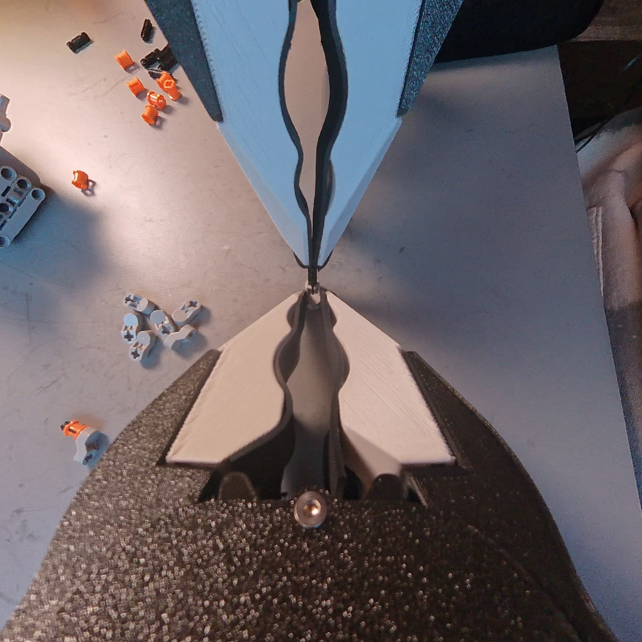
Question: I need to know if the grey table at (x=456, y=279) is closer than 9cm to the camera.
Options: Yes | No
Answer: No

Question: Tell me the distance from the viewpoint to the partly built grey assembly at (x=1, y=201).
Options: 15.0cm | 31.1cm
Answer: 15.0cm

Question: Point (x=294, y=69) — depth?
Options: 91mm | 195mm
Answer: 195mm

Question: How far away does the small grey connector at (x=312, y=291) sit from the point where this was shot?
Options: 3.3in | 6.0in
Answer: 6.0in

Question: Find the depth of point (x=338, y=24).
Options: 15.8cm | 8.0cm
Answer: 8.0cm

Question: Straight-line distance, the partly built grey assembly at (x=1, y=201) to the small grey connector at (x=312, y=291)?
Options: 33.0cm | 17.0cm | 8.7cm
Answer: 17.0cm

